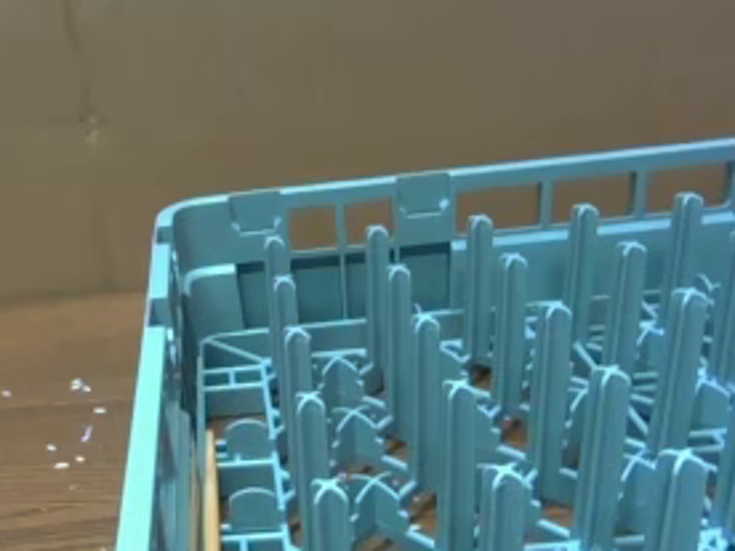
the spot at pixel (x=299, y=102) camera range: 0.580 metres
the spot at pixel (x=299, y=102) to the spot at pixel (x=430, y=461) dist: 0.280 metres
measured depth of the spot at pixel (x=555, y=339): 0.387 metres
